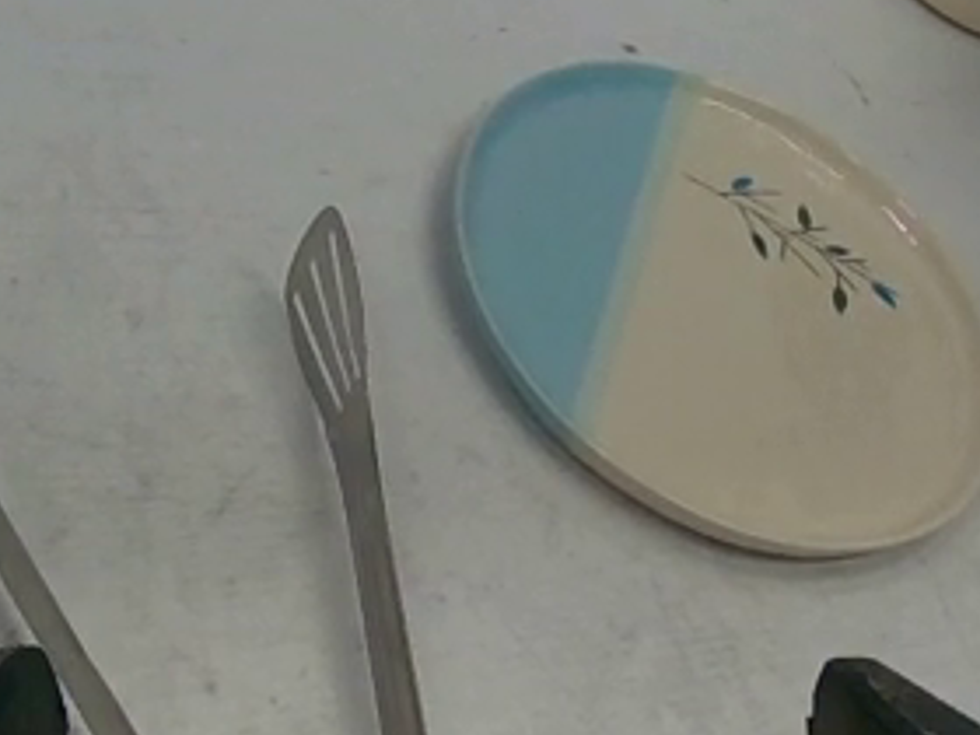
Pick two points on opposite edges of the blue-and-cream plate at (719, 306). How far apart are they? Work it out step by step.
Physical size ≈ 20.6 cm
Edges: (470, 145), (977, 482)
Size in the image = √((977 - 470)² + (482 - 145)²) = 609 px
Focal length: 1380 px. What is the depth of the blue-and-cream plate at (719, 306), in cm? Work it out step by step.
Depth = focal length × physical size / size in the image = 1380 × 20.6 / 609 = 46.7 cm
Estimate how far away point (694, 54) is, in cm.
55.2
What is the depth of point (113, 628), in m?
0.337
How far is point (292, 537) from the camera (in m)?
0.368
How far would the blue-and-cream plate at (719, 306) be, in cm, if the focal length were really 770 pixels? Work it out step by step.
Depth = focal length × physical size / size in the image = 770 × 20.6 / 609 = 26.0 cm
